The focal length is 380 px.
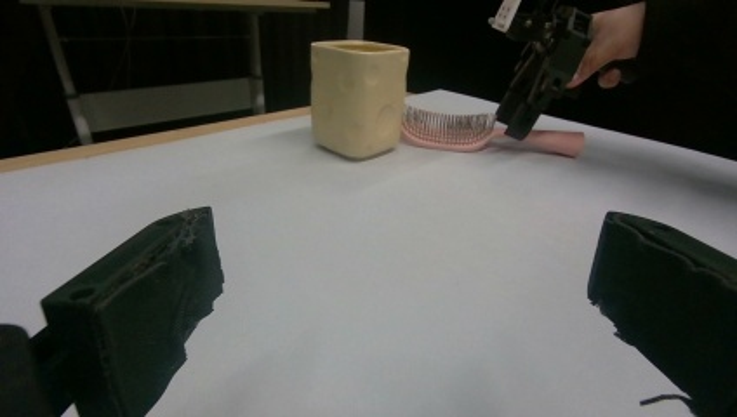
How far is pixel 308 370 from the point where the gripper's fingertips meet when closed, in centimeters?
10.2

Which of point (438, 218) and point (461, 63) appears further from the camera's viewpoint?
point (461, 63)

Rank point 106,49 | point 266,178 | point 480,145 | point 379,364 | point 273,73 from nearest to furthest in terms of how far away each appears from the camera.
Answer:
point 379,364
point 266,178
point 480,145
point 106,49
point 273,73

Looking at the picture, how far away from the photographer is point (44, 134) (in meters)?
1.485

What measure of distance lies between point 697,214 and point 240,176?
427mm

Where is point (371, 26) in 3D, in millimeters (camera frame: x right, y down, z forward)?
(11, -753, 1556)

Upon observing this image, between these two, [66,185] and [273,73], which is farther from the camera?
[273,73]

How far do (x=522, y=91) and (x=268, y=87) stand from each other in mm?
2009

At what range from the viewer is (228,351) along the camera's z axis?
18.4 cm

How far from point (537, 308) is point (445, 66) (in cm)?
130.2

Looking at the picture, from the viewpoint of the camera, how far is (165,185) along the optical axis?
1.086ft

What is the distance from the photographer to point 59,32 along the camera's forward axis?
1.406 meters

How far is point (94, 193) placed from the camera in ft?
1.012

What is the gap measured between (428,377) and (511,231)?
0.161 metres

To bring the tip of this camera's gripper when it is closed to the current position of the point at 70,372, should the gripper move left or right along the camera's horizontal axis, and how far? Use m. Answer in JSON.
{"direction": "left", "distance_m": 0.055}

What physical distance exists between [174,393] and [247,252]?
0.104 meters

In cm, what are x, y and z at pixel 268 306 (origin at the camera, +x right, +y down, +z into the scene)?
(-5.6, 5.5, 21.2)

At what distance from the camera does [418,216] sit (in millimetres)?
312

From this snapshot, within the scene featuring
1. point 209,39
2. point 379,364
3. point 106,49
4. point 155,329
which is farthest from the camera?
point 209,39

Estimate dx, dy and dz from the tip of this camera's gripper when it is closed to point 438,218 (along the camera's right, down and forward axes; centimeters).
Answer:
(4.9, 0.0, 19.9)

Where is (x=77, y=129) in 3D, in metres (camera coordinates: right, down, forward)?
(-1.111, -0.304, 1.428)

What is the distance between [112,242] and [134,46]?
5.769 ft

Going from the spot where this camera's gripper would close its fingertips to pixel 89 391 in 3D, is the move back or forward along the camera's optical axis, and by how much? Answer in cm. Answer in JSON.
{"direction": "back", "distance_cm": 5.5}

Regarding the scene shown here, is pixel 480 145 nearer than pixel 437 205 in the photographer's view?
No

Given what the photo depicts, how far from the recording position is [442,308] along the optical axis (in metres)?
0.220

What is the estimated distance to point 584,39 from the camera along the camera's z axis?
0.368 meters

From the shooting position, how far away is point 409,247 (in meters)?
0.271
